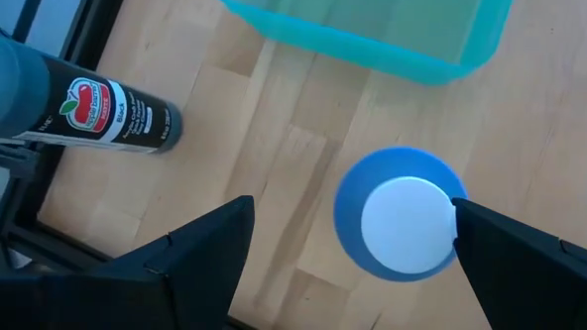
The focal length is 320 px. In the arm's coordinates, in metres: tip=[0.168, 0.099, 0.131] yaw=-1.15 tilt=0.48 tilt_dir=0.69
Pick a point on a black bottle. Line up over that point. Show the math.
Black bottle: at (104, 117)
Where the gripper would land: (349, 210)
Error right in the image: about -0.153 m
Error up in the image: about 0.052 m
Image right, in the arm's axes = (cos(yaw), sin(yaw)) = (cos(-1.15), sin(-1.15)) = (0.408, -0.913)
Image up, in the arm's axes = (-sin(yaw), cos(yaw)) = (0.913, 0.408)
Move = error right * image right + error up * image up = -0.153 * (0.408, -0.913) + 0.052 * (0.913, 0.408) = (-0.015, 0.161) m
Target = tip + move = (0.168, 0.099) + (-0.015, 0.161) = (0.153, 0.260) m
Distance to move = sqrt((-0.015)^2 + 0.161^2) = 0.162 m
Lined up before moving (within 0.02 m)? 0.162 >= 0.02, so no
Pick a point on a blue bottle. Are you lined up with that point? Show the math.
Blue bottle: at (401, 214)
Where the gripper would land: (349, 210)
Error right in the image: about 0.015 m
Error up in the image: about 0.000 m
Image right, in the arm's axes = (cos(yaw), sin(yaw)) = (cos(-1.15), sin(-1.15)) = (0.408, -0.913)
Image up, in the arm's axes = (-sin(yaw), cos(yaw)) = (0.913, 0.408)
Move = error right * image right + error up * image up = 0.015 * (0.408, -0.913) + 0.000 * (0.913, 0.408) = (0.006, -0.014) m
Target = tip + move = (0.168, 0.099) + (0.006, -0.014) = (0.174, 0.085) m
Distance to move = sqrt(0.006^2 + (-0.014)^2) = 0.015 m
Lined up (within 0.02 m)? 0.015 < 0.02, so yes
